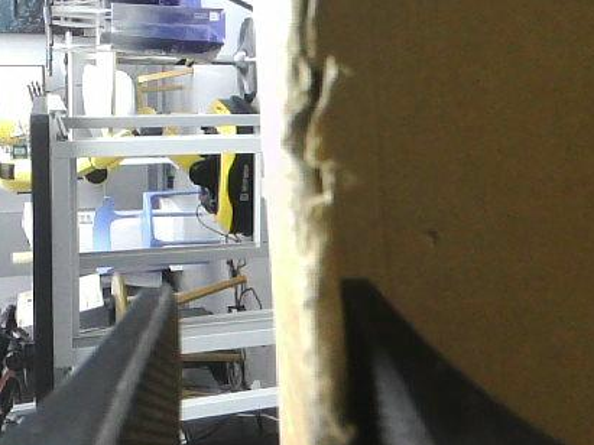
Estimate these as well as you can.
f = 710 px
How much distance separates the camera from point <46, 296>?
6.0 ft.

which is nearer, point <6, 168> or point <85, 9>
Point <85, 9>.

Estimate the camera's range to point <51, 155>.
5.8 ft.

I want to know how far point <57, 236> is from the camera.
6.0 ft.

